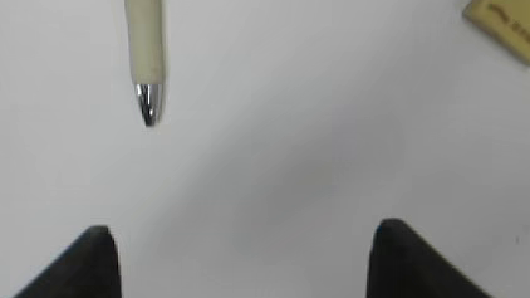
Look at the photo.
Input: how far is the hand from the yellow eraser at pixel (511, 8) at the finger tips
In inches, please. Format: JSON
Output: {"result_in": 5.6}
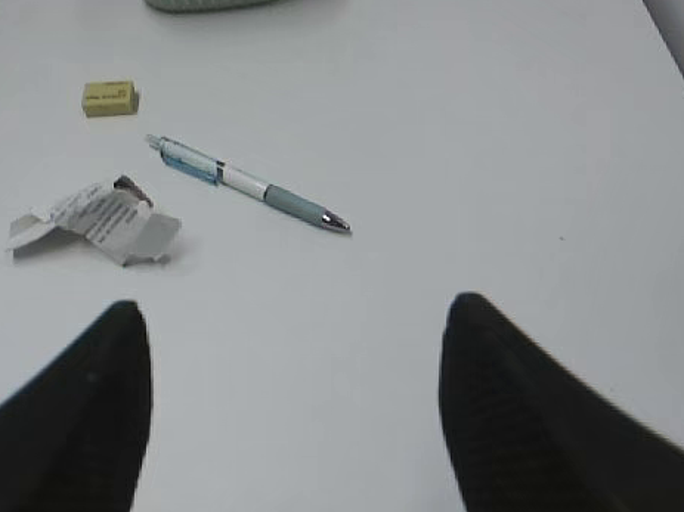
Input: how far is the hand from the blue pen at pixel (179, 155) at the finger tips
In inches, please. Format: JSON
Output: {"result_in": 13.6}
